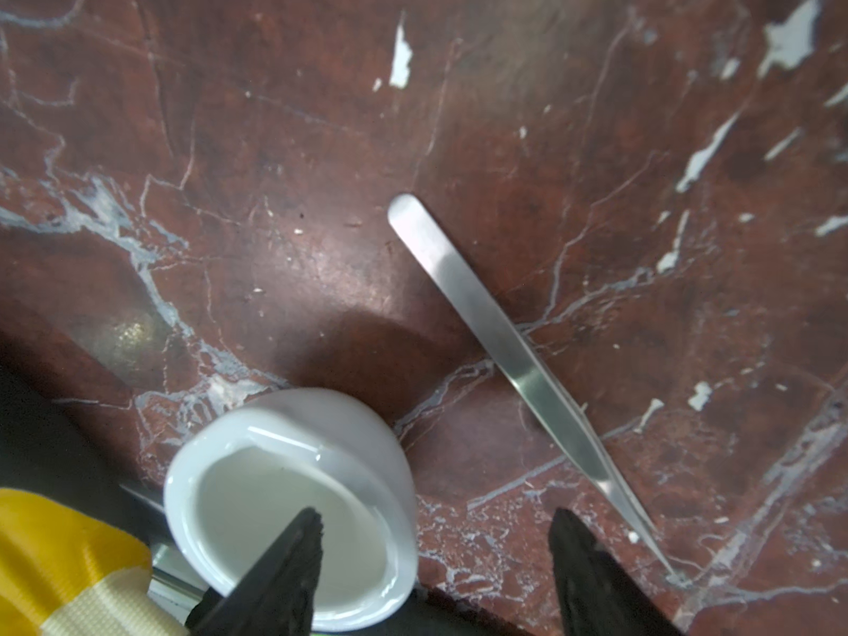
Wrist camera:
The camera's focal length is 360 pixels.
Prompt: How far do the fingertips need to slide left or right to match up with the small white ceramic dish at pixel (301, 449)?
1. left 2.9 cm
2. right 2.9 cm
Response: 1

